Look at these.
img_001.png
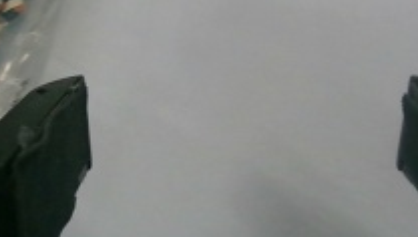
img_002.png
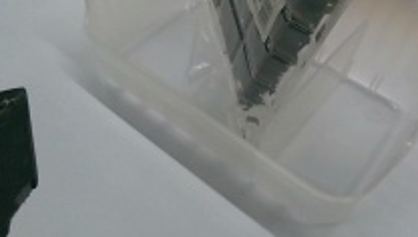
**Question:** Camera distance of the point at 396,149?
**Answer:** Around 0.315 m

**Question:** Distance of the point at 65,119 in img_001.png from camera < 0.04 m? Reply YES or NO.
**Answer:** NO

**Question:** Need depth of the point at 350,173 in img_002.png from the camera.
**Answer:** Around 0.302 m

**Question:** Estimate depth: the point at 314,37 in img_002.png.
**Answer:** Around 0.231 m

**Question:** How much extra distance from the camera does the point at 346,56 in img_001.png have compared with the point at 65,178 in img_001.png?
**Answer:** Around 0.090 m

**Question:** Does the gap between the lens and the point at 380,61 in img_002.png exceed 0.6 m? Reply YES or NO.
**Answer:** NO

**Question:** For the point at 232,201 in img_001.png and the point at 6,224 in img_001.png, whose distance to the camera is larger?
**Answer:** The point at 232,201 in img_001.png

